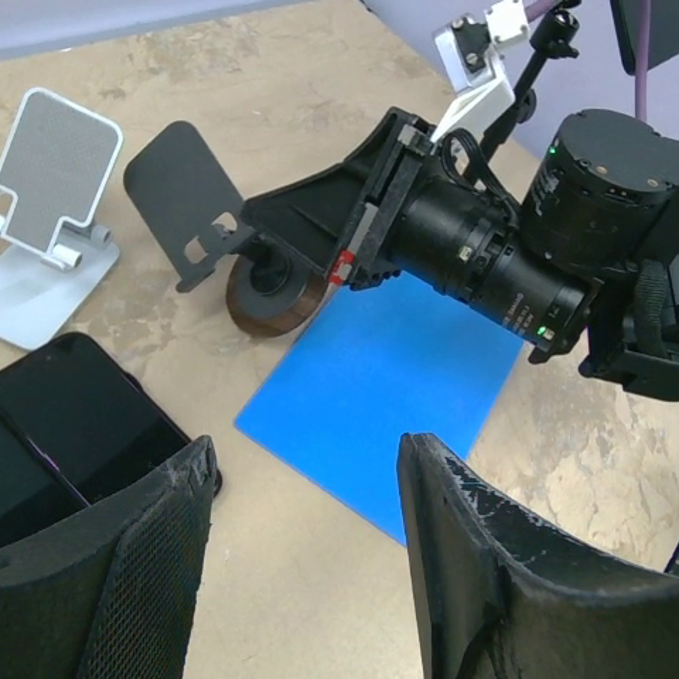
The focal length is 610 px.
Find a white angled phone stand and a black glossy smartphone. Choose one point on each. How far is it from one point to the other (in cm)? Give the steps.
White angled phone stand: pixel (23, 297), depth ≈ 41.5 cm
Black glossy smartphone: pixel (81, 413), depth ≈ 38.4 cm
Offset in the image plane ≈ 9.3 cm
Depth offset = 41.5 − 38.4 = 3.1 cm
Distance = √(offset in the image plane² + depth offset²) = √(9.3² + 3.1²) = 9.8 cm
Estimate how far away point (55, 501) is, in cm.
35.3
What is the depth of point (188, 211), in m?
0.399
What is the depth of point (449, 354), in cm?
52.2
